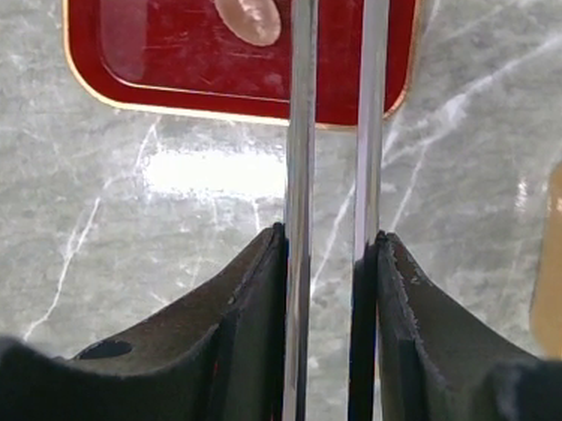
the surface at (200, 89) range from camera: 30.8 cm
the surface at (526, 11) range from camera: 28.0 cm
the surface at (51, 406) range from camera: 4.3 cm
